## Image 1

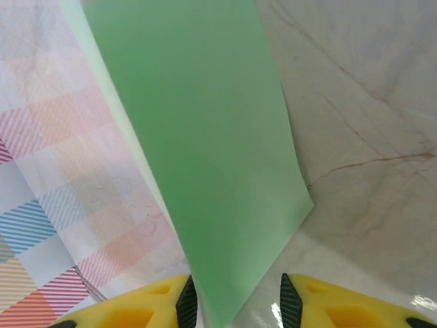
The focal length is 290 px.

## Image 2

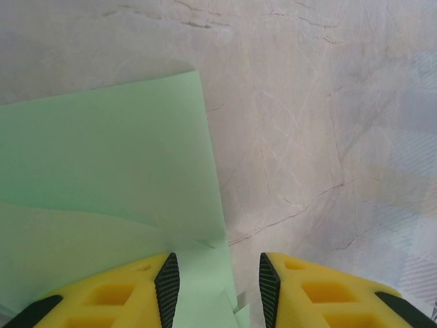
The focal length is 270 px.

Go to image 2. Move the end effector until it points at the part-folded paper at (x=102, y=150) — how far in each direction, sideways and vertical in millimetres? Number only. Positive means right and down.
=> -31, -44
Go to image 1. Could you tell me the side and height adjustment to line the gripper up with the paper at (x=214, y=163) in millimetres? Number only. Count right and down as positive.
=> -7, -38
